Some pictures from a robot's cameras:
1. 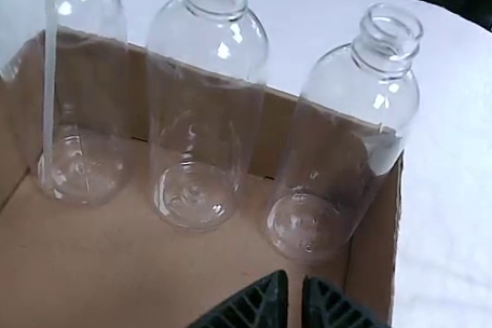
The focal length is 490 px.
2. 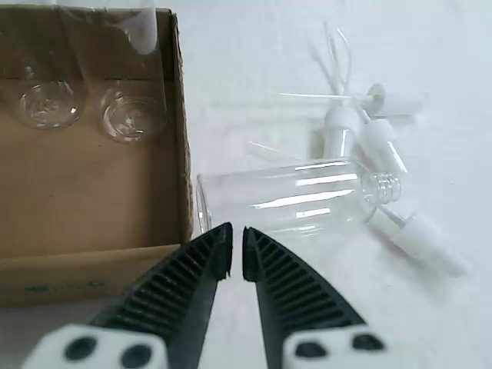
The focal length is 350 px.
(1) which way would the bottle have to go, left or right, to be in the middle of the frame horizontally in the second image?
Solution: left
